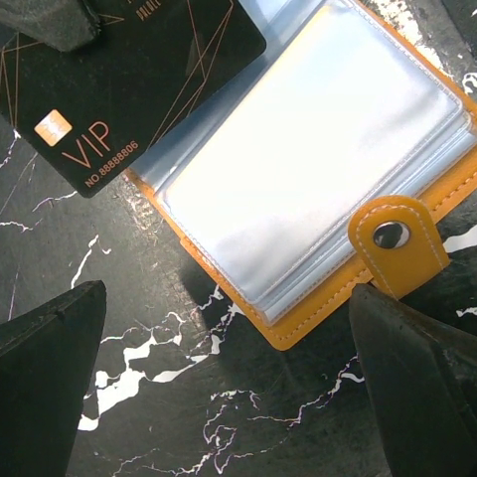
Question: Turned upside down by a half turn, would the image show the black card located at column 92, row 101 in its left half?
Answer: no

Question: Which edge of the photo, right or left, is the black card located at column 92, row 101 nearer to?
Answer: left

